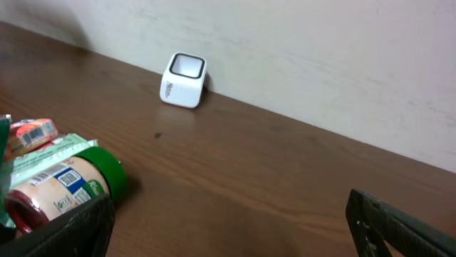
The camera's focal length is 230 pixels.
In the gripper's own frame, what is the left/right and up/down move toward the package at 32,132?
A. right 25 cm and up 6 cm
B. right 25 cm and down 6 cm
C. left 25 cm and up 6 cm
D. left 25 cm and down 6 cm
D.

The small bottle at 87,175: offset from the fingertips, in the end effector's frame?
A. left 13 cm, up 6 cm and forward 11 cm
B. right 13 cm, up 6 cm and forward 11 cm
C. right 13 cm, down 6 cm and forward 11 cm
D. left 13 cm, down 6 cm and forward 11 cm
D.

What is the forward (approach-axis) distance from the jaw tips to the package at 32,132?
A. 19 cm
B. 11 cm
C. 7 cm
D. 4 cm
A.

